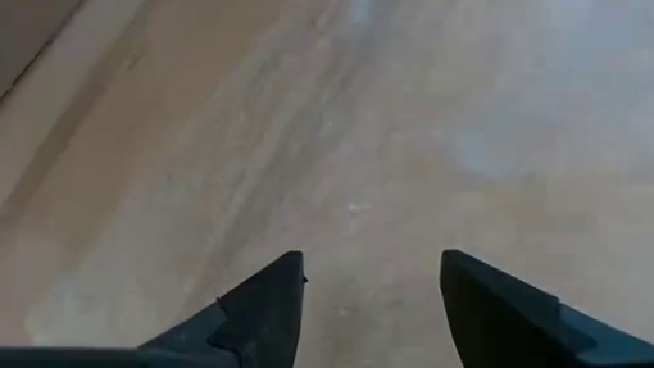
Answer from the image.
[request] Less than 45 centimeters between the lens and the surface at column 85, row 100? Write 1 for yes and 0 for no.
[reply] 1
[request] From the viewpoint of this shot, is the surface at column 428, row 240 under 30 centimeters away? Write 1 for yes and 0 for no.
[reply] 1
[request] what is distance of the surface at column 127, row 296 to the camera
Tell me briefly.
[reply] Approximately 14.9 centimeters.
[request] Quick one: depth of the surface at column 272, row 126? Tell me briefly.
[reply] It's about 15.9 centimeters away.
[request] Give me the depth of the surface at column 591, row 189. Tell me briefly.
[reply] Around 12.2 centimeters.
[request] I'd like the distance from the camera to the surface at column 291, row 339. Tell me briefly.
[reply] 9.2 centimeters.
[request] Work out how far the surface at column 277, row 314 is from the camera's viewpoint. Tell me briefly.
[reply] I'd estimate 8.0 centimeters.
